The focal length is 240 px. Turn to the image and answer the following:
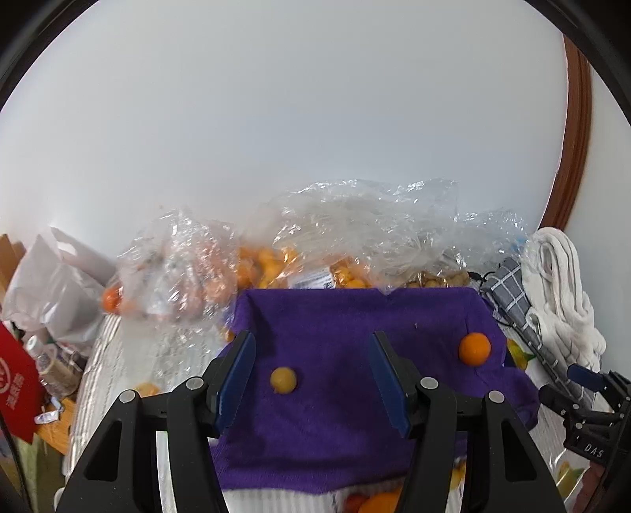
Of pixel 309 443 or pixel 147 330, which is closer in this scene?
pixel 309 443

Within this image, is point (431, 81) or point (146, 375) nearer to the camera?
point (146, 375)

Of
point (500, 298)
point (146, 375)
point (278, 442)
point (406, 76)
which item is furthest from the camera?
point (500, 298)

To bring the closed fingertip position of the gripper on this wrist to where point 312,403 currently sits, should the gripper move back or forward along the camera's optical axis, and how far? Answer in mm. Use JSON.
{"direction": "forward", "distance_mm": 83}

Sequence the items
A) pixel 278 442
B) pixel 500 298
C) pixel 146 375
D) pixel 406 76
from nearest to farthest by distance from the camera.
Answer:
pixel 278 442
pixel 146 375
pixel 406 76
pixel 500 298

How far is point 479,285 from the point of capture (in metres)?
0.346

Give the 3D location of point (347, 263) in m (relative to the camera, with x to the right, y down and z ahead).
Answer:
(0.047, -0.013, 0.317)

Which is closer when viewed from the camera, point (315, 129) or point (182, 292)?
point (182, 292)

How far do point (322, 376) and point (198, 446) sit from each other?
0.205 m

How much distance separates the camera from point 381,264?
310 millimetres

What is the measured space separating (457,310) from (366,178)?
0.764ft

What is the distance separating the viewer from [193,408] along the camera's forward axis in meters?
0.062

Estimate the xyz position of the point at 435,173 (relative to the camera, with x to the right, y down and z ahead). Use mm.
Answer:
(204, -165, 337)

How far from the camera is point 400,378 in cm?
7.5

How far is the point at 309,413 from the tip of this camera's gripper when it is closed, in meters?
0.124

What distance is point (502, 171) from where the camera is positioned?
33.4 centimetres

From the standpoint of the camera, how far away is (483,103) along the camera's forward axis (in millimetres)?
253

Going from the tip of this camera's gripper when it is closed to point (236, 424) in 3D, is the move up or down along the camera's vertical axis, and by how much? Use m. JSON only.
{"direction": "down", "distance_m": 0.094}

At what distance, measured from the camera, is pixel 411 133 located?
0.966 feet

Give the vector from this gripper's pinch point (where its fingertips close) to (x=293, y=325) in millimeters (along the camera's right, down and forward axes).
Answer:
(-22, 27, 153)

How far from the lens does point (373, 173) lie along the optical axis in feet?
1.076

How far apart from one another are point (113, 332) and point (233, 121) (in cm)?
33.4

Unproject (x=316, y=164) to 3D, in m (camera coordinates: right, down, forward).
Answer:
(0.007, -0.153, 0.315)

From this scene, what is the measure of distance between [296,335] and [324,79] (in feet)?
1.073

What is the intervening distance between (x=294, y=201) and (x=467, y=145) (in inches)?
12.21

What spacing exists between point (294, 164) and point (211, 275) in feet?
0.605

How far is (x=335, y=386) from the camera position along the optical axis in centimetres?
22.9
